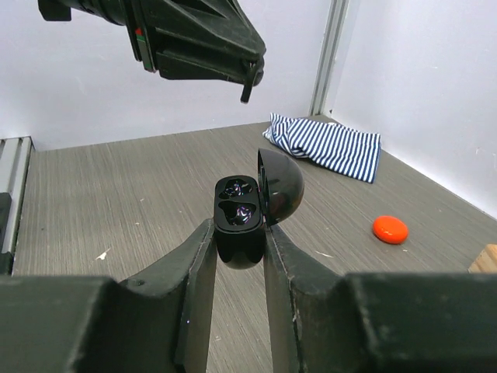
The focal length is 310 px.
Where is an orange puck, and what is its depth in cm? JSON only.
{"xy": [390, 228], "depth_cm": 44.2}
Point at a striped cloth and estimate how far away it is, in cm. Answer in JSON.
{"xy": [327, 148], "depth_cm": 63.5}
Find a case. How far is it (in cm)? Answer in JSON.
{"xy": [240, 224], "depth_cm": 12.0}
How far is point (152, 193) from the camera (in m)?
0.500
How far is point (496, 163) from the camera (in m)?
0.523
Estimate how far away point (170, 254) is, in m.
0.100
